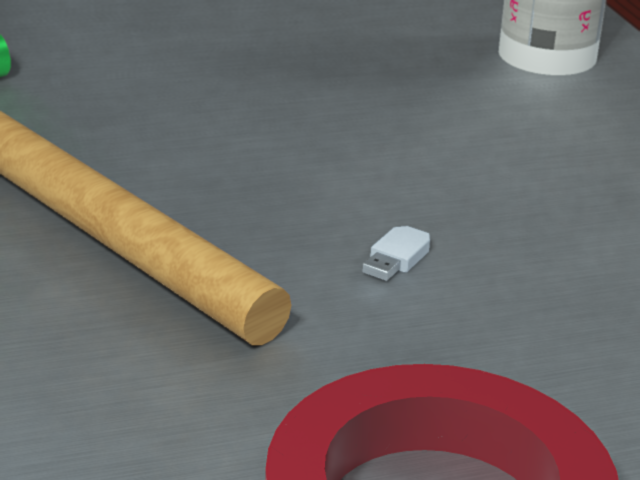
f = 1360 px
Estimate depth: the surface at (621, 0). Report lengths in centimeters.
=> 287.5 cm
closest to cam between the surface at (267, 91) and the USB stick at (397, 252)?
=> the USB stick at (397, 252)
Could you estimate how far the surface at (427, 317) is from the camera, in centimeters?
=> 55.4 cm
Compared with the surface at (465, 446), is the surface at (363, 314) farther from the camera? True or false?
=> true
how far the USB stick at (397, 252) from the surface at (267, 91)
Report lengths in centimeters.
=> 18.3 cm
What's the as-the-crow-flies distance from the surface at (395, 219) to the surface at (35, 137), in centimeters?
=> 16.9 cm
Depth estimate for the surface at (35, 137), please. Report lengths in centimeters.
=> 62.2 cm
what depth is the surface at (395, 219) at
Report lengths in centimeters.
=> 62.1 cm
